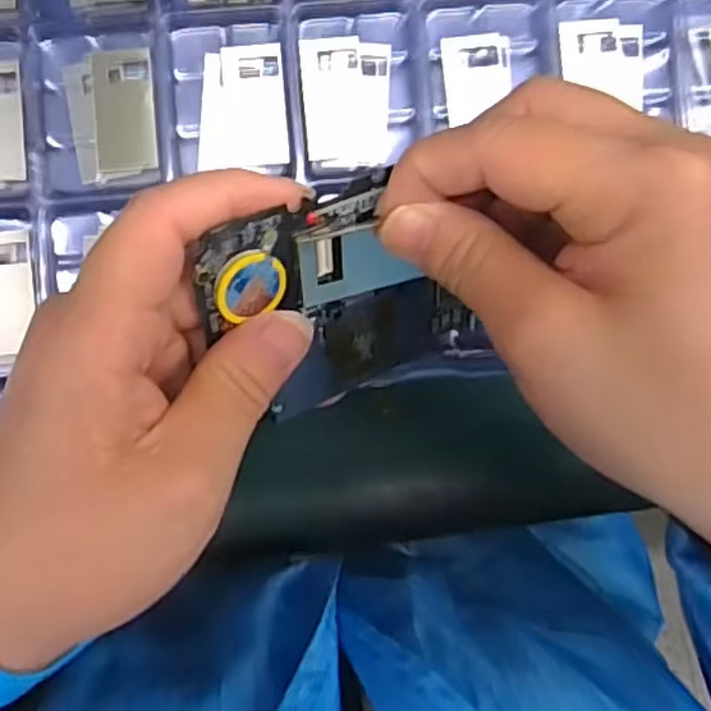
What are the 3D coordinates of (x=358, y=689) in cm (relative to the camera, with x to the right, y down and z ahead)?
(-0.1, 9.7, 24.2)

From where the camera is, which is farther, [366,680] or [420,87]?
[420,87]

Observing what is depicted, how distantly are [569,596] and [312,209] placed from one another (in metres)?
0.210

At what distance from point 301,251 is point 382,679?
12.9 cm

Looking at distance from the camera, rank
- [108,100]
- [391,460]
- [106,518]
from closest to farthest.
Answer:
1. [106,518]
2. [108,100]
3. [391,460]

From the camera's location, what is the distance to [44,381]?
166mm

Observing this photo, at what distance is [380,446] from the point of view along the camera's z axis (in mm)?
395

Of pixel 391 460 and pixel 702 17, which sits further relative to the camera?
pixel 391 460

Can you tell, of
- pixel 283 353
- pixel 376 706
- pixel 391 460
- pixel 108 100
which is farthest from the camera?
pixel 391 460

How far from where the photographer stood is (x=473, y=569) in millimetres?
348

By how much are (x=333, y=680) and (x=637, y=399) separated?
0.432 ft

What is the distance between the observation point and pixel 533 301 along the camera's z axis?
0.175m

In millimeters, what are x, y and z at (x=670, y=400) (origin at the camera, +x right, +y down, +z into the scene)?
(64, 8, 167)

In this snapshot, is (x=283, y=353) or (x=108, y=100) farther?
(x=108, y=100)

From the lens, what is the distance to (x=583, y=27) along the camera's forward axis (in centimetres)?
27.2

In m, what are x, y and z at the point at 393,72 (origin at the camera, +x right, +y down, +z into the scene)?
(0.014, -0.104, 0.268)

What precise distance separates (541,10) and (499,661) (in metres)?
0.217

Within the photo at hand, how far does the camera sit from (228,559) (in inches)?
13.30

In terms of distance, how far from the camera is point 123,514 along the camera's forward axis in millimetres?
167

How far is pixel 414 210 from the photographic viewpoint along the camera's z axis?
0.193 meters

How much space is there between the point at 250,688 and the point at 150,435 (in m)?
0.099

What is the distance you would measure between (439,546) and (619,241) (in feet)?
0.820

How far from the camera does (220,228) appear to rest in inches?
7.10
